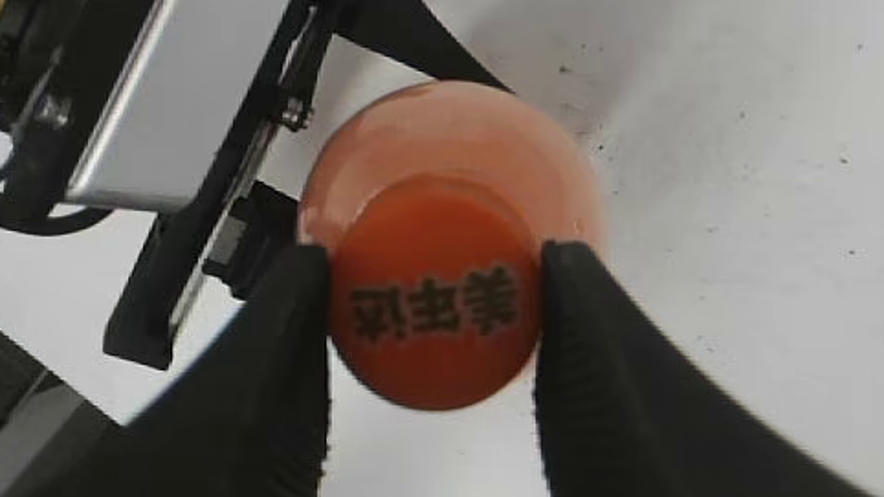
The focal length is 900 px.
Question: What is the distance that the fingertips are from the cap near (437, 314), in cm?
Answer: 0.5 cm

